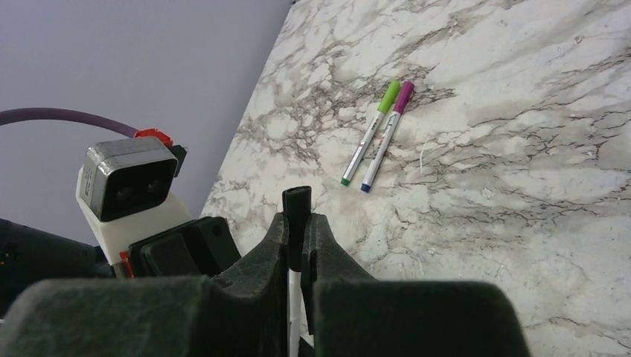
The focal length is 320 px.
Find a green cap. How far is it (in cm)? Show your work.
Pixel: (388, 100)
Opposite edges: (382, 112), (398, 81)
Size in pixels = sqrt((398 - 382)^2 + (112 - 81)^2) = 35 px
Physical size: about 4.2 cm
Depth = focal length * physical size / size in pixels = 320 * 4.2 / 35 = 38.4 cm
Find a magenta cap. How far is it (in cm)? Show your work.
Pixel: (408, 85)
Opposite edges: (397, 112), (410, 81)
Size in pixels = sqrt((410 - 397)^2 + (112 - 81)^2) = 34 px
Physical size: about 3.9 cm
Depth = focal length * physical size / size in pixels = 320 * 3.9 / 34 = 36.7 cm
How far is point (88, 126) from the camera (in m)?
0.625
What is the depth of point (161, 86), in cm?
69.7
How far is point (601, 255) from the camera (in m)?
0.200
